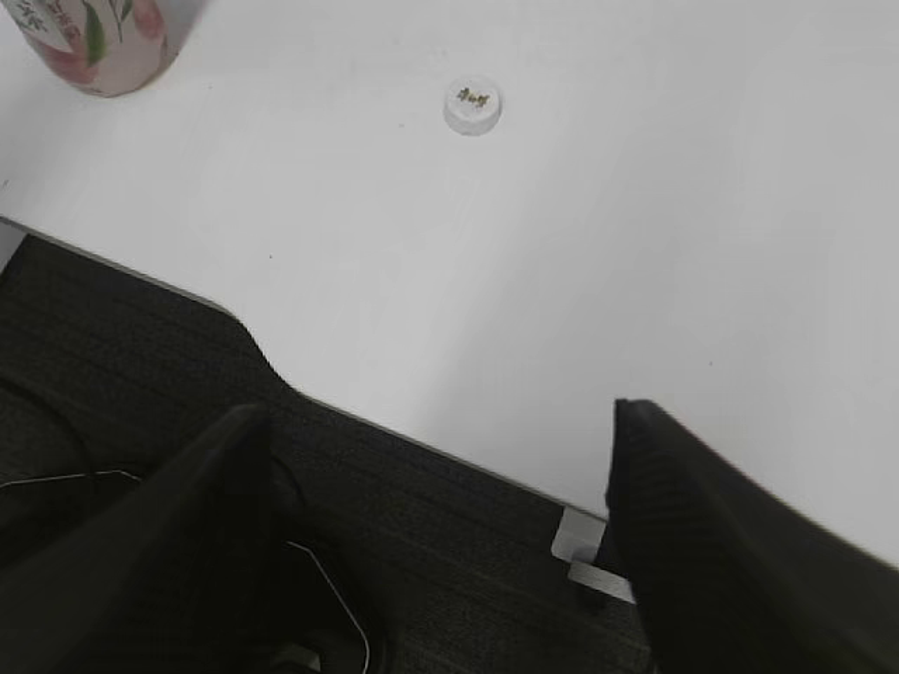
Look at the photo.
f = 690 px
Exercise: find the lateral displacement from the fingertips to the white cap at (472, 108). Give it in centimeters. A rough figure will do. Around 2 centimeters right.
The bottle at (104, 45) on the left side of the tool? yes
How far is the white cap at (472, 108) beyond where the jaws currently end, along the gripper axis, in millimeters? 261 millimeters along the approach axis.
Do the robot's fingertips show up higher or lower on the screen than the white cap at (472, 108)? In the image, the robot's fingertips appear lower than the white cap at (472, 108).
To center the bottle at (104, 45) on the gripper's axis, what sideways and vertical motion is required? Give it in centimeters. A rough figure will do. Shift 16 centimeters left and 5 centimeters up.
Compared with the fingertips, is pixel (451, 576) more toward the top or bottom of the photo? Pixel (451, 576) is nearer the bottom of the photo than the fingertips.
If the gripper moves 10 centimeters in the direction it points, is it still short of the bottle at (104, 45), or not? yes
